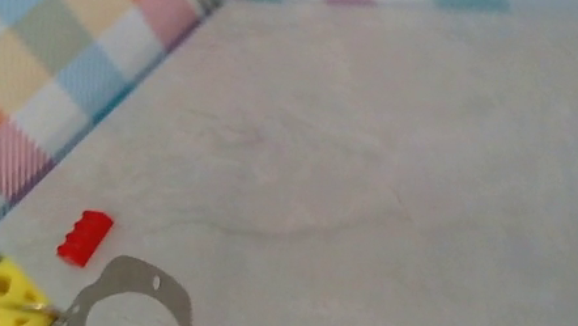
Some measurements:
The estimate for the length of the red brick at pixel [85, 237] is 7 centimetres.
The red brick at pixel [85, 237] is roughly 4 centimetres across.
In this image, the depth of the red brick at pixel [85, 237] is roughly 56 centimetres.
